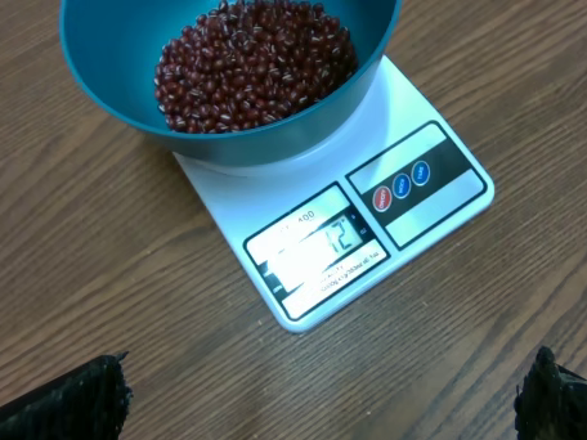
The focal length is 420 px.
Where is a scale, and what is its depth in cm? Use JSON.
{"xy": [327, 216], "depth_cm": 24.9}
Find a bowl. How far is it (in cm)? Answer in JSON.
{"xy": [116, 31], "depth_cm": 23.5}
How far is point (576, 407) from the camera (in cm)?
7.8
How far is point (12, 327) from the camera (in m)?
0.259
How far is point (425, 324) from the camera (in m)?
0.243
